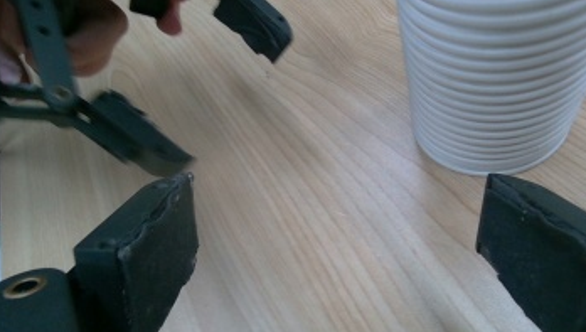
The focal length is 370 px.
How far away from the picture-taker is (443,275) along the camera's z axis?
0.503 feet

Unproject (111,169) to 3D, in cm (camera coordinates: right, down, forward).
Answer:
(-12.8, 0.3, 26.2)

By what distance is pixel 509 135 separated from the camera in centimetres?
14.1

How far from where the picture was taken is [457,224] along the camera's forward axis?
0.531 feet

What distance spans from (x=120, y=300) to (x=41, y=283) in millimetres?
14

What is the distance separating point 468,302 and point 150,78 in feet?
0.908

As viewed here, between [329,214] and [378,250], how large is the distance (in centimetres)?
3.1

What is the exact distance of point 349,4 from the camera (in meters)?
0.266

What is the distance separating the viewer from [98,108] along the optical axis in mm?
127

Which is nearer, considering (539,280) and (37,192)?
(539,280)

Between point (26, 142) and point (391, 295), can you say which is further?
point (26, 142)

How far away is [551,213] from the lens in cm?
6.9

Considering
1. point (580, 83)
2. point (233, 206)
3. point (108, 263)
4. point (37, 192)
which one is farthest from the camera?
point (37, 192)

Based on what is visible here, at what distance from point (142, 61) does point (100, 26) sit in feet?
0.518

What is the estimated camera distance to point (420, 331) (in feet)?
0.478

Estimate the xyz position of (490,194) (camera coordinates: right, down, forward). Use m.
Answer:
(0.047, 0.007, 0.085)

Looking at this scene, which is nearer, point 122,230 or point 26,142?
point 122,230

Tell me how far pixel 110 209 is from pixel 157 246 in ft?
0.620

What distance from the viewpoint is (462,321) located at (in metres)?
0.142

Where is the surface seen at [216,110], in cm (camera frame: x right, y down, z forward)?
(-5.3, -3.8, 25.6)

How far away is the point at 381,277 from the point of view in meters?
0.162

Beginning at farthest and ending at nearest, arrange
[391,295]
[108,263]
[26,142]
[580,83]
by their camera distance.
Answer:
[26,142]
[391,295]
[580,83]
[108,263]
